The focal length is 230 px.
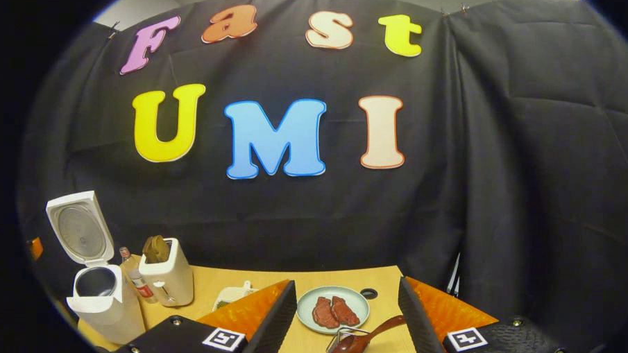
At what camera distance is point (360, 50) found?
687 mm

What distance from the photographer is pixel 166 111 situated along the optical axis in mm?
626

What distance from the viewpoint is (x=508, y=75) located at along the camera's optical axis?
0.438 metres

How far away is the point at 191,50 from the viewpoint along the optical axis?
0.601m

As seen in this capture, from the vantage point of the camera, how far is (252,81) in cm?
66.6

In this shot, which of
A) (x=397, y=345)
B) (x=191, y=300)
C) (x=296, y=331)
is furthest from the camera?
(x=191, y=300)

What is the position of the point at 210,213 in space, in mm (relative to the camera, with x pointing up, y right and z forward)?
(-142, -372, 722)

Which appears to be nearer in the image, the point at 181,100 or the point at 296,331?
the point at 296,331

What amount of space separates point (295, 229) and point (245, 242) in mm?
198

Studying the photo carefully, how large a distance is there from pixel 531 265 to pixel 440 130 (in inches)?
25.67

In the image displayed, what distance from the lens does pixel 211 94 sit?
65.2 centimetres

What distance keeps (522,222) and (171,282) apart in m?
1.044

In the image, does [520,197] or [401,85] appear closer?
[520,197]

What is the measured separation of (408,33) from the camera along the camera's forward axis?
0.684 m

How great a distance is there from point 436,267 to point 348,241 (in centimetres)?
38.6

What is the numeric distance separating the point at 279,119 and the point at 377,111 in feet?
1.084

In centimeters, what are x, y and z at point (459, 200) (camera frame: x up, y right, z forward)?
(-9.2, 51.7, 67.5)

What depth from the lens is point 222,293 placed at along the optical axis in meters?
0.557

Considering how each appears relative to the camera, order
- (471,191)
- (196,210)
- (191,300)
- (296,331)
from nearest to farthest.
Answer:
1. (296,331)
2. (191,300)
3. (471,191)
4. (196,210)

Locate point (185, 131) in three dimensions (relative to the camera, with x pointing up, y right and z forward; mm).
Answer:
(176, -440, 651)

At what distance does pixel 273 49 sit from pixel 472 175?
0.843m

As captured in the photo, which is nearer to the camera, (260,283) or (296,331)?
(296,331)

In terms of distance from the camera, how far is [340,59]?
687mm
